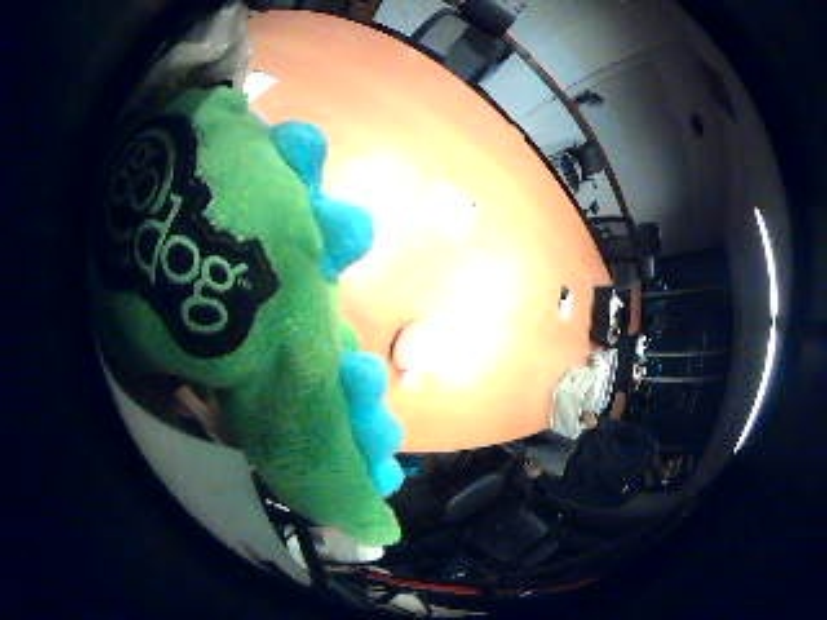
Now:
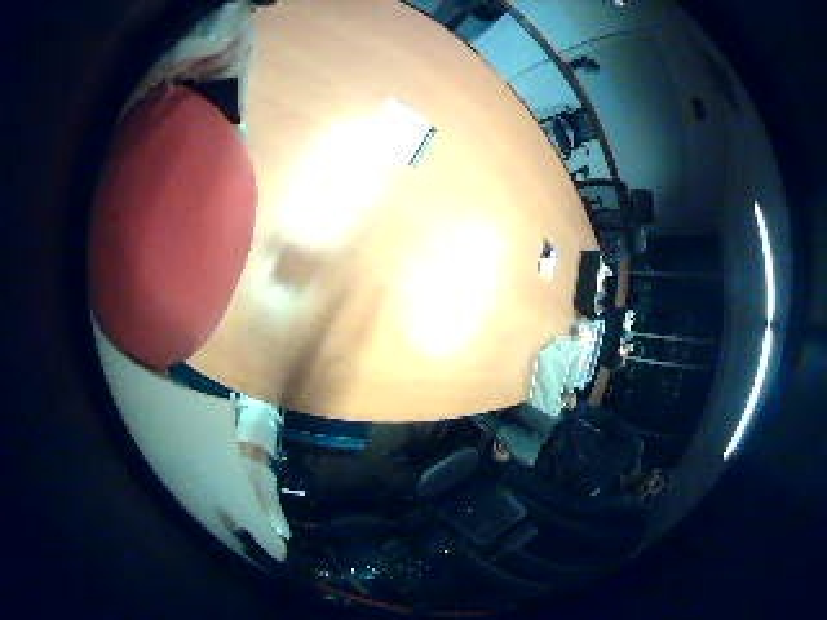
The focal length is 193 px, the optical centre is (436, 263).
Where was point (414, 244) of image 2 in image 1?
[465, 307]
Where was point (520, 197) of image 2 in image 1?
[542, 252]
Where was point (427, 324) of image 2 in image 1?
[474, 369]
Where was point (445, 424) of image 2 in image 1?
[469, 456]
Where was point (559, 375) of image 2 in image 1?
[576, 404]
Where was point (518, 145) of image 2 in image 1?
[538, 203]
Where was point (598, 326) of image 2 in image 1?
[612, 355]
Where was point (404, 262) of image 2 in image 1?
[458, 323]
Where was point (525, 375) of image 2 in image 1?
[546, 405]
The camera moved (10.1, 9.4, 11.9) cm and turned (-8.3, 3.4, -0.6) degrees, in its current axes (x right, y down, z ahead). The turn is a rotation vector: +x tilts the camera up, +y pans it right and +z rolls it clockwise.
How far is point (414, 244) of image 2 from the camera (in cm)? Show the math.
Match in image 1: (465, 307)
Lens distortion: small
Without the rotation = (465, 307) rotated by (8.3, -3.4, 0.6) degrees = (453, 278)
Disparity in x = 453 − 414 = 39 px
Pixels from centre = 453 − 436 = 17 px
Depth = (focal length × move right − pixels from centre × move ahead) / disparity = (193 × 10.1 − 17 × 11.9) / 39 = (1949.3 − 202.3) / 39 = 1747 / 39 = 44.8 cm
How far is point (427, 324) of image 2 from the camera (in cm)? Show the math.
Match in image 1: (474, 369)
Lens distortion: too large to triangulate
Depth by eye ≈ 47.0 cm
